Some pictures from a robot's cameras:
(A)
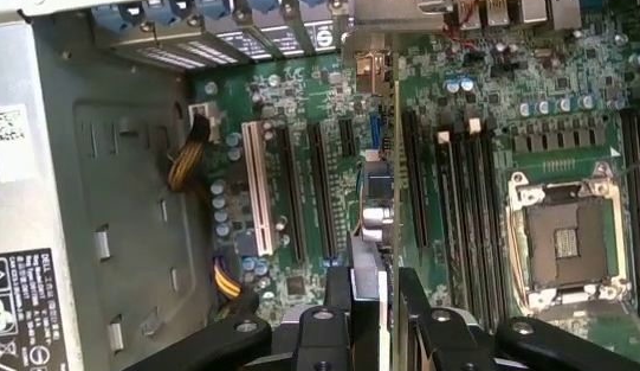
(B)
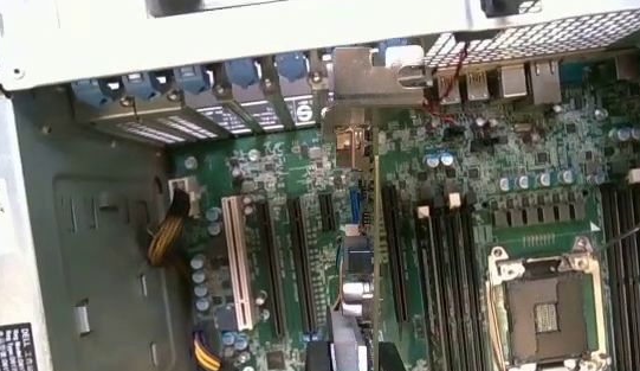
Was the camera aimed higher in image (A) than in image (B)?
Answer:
no
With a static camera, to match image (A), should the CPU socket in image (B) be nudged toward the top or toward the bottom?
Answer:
toward the top
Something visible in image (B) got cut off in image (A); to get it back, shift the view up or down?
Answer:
up
